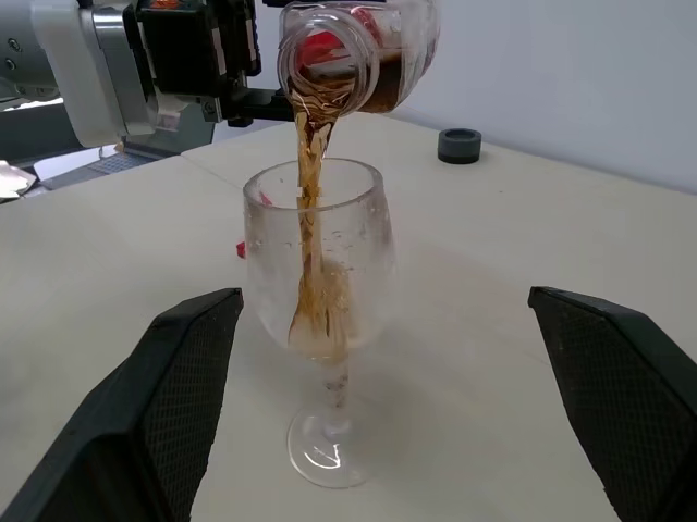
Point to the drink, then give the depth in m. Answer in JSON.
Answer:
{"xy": [310, 234], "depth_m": 0.169}

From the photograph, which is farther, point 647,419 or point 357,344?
point 357,344

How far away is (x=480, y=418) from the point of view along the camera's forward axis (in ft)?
0.931

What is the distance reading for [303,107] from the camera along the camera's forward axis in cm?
17.4

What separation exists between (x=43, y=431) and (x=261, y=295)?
0.226 m

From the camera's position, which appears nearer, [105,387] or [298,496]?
[105,387]

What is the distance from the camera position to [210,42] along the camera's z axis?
0.578 ft

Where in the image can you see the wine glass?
(318,271)

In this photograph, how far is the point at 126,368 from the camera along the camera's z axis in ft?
0.212

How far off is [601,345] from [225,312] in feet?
0.237

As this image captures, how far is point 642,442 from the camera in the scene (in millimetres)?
65

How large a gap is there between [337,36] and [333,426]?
231mm

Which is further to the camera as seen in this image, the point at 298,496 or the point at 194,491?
the point at 298,496

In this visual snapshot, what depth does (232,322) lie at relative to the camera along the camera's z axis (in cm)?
9.4

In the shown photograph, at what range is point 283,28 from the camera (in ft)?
0.535

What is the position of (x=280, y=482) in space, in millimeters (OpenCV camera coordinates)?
(-38, 132, 255)

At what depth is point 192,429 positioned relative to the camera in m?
0.071

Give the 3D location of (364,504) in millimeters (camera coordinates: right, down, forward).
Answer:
(12, 138, 242)
